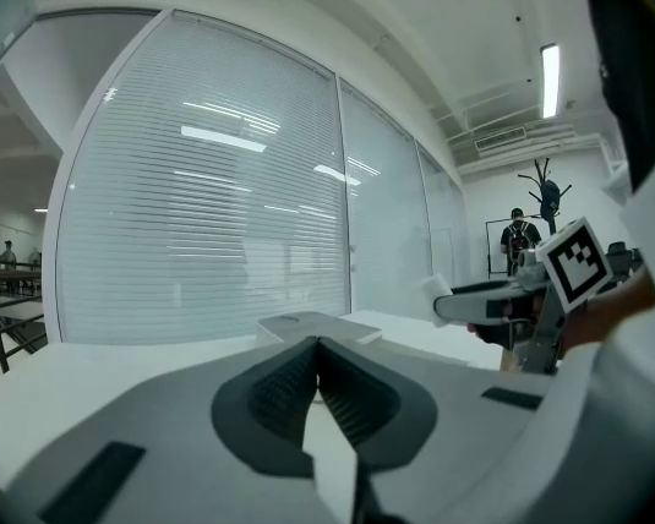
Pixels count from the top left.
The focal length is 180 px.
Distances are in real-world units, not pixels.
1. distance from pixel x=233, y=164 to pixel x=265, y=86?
18.0 in
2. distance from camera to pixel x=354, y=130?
37.5 in
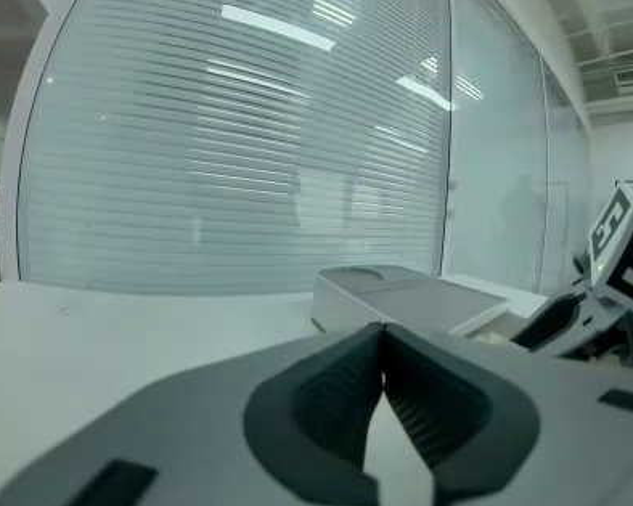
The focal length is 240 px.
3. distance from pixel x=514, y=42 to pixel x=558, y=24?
71.0 in
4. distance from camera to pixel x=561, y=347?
5.0 in
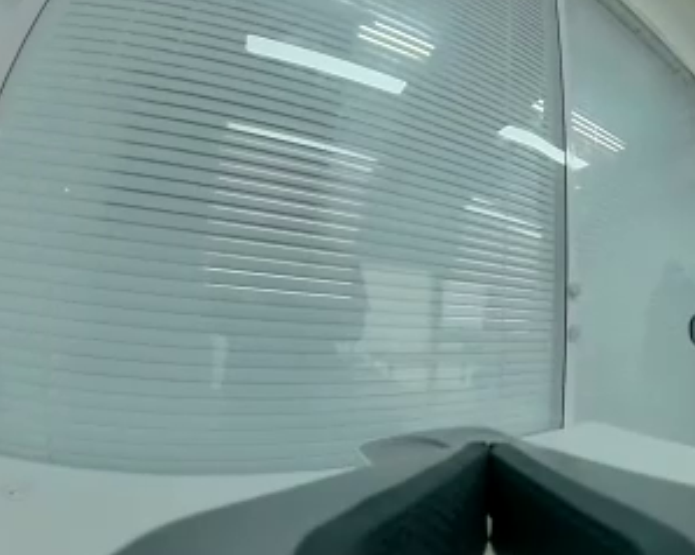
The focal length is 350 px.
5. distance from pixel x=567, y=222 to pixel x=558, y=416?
17.2 in
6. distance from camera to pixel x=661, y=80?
34.6 in
